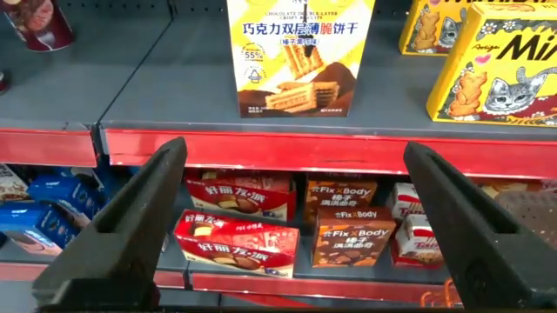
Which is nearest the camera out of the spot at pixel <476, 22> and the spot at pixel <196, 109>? the spot at pixel <476, 22>
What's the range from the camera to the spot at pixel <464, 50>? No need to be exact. 10 in
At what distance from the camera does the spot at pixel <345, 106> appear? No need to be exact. 12 in
